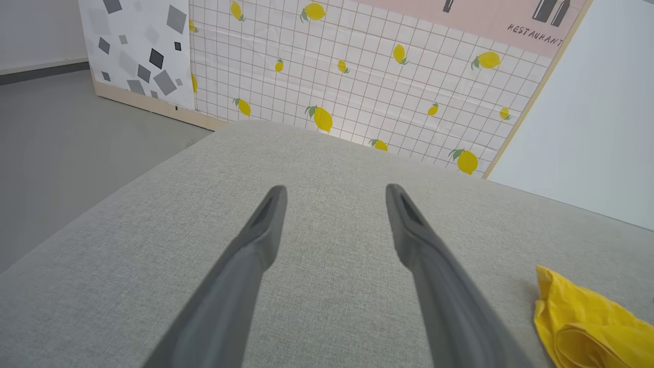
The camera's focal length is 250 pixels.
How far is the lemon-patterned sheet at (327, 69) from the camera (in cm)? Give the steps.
Real size ≈ 124.2 cm
Endpoints: (192, 39), (521, 112)
Size in the image = √((521 − 192)² + (112 − 39)²) = 337 px
Depth = focal length × real size ÷ size in the image = 250 × 124.2 ÷ 337 = 92.1 cm
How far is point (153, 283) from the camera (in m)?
0.194
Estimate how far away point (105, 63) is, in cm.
110.2
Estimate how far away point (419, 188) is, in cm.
37.3
